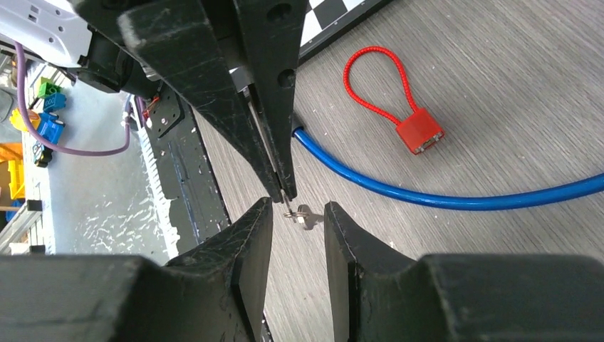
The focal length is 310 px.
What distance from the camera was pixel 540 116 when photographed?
256 millimetres

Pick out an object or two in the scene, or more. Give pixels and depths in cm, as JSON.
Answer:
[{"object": "red padlock", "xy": [421, 131], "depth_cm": 28.5}]

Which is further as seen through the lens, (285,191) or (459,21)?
(459,21)

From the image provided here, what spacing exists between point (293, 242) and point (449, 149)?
0.195 m

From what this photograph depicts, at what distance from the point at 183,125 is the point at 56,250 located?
17.04 inches

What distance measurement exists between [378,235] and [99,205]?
54.1 cm

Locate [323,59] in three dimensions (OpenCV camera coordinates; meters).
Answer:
(0.024, -0.138, 0.377)

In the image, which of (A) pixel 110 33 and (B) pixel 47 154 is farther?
(B) pixel 47 154

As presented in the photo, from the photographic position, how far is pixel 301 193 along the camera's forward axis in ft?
1.192

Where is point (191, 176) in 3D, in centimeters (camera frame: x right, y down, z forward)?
(-17.0, 0.7, 46.6)

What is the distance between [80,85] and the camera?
709mm

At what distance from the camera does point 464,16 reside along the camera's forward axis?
30.0cm

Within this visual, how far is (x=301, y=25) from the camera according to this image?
0.098m

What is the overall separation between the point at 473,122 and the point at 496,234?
102mm

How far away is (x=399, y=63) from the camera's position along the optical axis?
0.319 metres

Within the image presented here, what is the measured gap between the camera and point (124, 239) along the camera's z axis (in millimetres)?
526

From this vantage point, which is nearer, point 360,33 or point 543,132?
point 543,132

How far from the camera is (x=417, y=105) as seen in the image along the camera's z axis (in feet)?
1.019
